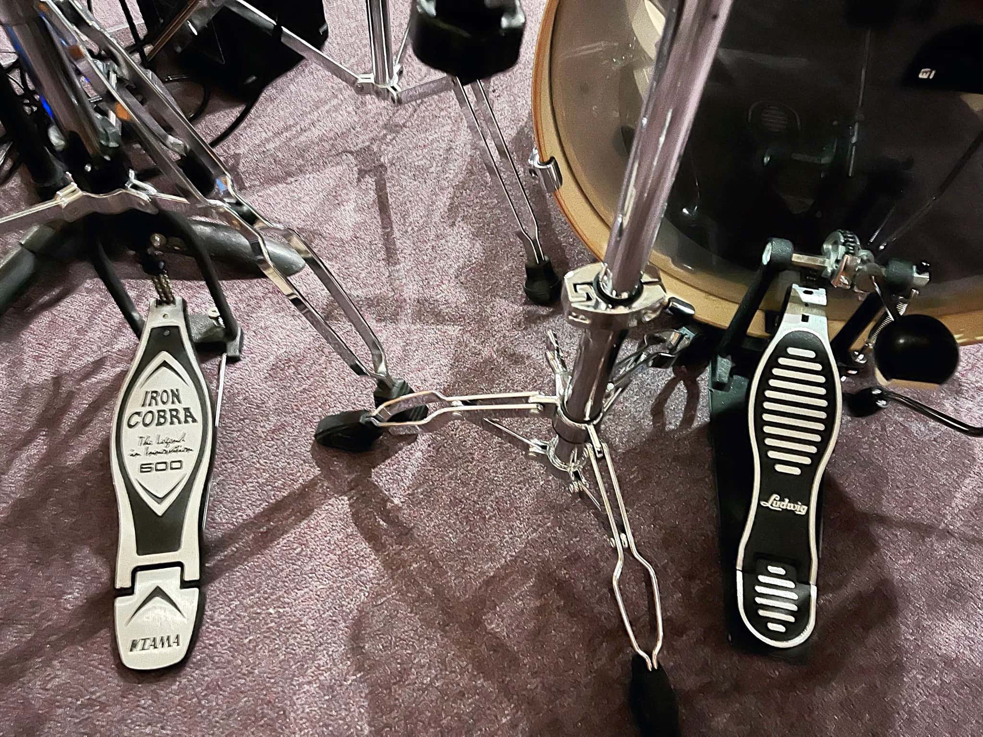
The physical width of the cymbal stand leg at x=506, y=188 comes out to 26 millimetres.
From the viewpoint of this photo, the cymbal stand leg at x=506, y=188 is 890 millimetres away.
